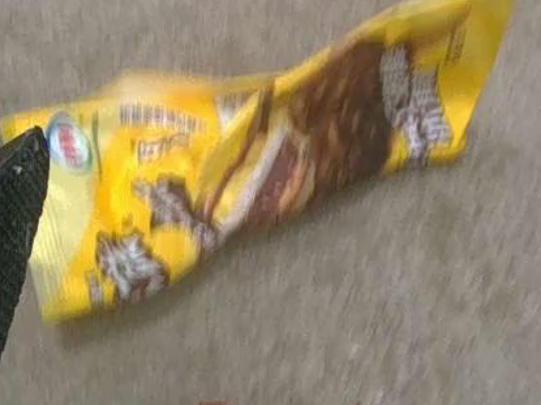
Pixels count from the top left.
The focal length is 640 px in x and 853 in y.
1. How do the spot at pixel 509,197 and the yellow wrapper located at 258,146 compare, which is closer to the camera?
the yellow wrapper located at 258,146
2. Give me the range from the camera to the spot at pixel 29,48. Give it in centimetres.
~26.3 centimetres
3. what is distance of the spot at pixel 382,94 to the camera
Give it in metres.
~0.257 metres
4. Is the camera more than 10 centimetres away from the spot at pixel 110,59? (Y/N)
Y
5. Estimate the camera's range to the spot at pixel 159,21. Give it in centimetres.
~28.5 centimetres
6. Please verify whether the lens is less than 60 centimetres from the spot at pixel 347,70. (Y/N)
Y
